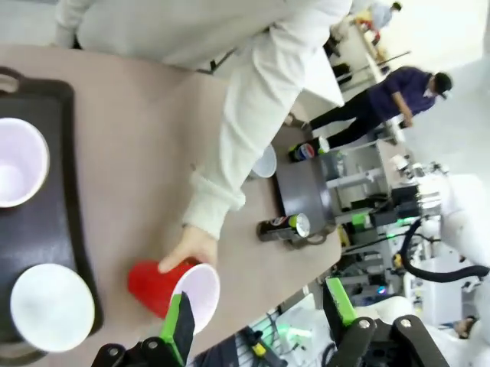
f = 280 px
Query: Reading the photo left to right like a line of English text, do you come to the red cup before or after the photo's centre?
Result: before
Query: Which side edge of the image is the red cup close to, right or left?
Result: left
